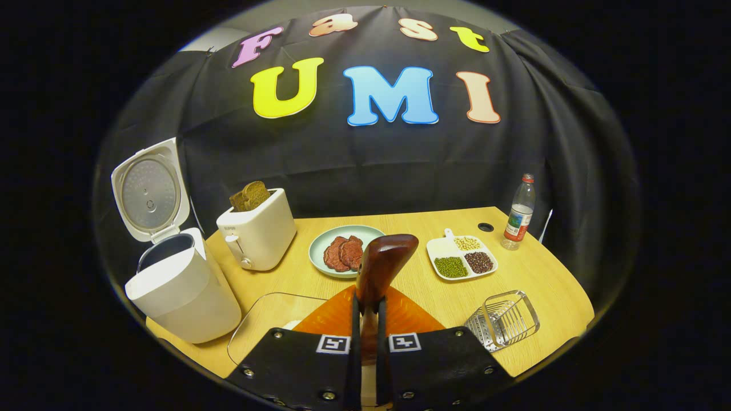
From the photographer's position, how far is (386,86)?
1.788 ft

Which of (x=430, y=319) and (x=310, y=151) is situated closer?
(x=430, y=319)

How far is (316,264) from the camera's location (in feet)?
1.31

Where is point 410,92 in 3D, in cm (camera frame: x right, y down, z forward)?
(17.1, -50.0, 54.7)

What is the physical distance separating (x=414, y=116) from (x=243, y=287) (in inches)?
32.11

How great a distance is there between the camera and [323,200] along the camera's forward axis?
736 mm

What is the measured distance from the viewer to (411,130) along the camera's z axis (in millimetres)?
608

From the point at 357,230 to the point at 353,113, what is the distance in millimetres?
477

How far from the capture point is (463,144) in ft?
2.00

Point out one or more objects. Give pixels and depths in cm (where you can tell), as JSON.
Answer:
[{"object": "rice cooker", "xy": [183, 291]}, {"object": "toaster", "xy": [256, 234], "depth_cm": 35.4}, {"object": "worktop", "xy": [542, 279]}, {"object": "water bottle", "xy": [519, 213]}]

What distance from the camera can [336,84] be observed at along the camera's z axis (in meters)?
0.55

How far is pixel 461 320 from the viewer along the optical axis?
0.23 metres

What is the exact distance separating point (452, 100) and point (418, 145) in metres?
0.27

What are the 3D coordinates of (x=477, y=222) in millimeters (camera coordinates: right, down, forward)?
(373, 54, 531)

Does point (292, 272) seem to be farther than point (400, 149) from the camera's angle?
No

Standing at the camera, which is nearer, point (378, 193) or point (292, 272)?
point (292, 272)

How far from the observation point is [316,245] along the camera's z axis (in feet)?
1.55

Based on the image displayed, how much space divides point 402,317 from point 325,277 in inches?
13.01
